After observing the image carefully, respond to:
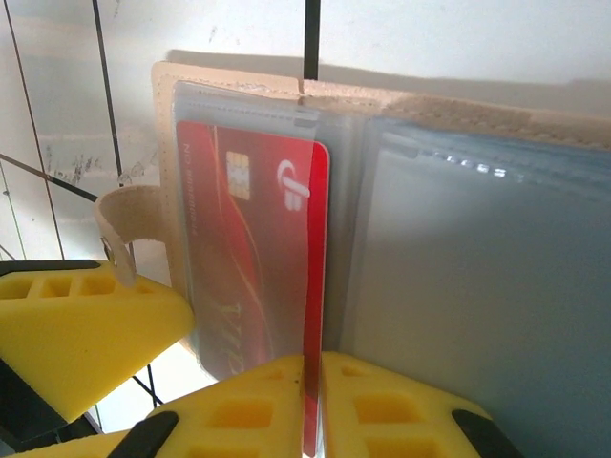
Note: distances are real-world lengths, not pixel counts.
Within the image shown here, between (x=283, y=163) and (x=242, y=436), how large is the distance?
51mm

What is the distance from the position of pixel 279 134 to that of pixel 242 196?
0.019 m

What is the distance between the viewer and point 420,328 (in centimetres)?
7.0

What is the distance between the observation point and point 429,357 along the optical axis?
0.232ft

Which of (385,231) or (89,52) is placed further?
(89,52)

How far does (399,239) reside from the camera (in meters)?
0.067

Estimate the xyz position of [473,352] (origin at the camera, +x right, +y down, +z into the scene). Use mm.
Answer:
(29, 21, 65)

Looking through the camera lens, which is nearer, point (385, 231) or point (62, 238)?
point (385, 231)

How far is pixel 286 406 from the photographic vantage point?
0.065 meters

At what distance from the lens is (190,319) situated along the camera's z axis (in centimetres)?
12.8

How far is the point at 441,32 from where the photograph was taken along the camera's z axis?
0.202 feet

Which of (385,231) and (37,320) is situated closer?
(385,231)

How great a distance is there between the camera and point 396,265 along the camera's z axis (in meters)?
0.069

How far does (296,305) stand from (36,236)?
0.261 metres

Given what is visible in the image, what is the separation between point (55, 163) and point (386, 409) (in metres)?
0.210

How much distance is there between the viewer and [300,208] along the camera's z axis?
0.260ft

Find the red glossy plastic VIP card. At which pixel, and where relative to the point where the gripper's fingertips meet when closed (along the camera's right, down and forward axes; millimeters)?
(249, 258), offset (-16, -28, 3)

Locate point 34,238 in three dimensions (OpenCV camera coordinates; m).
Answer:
(-0.196, 0.004, 0.271)
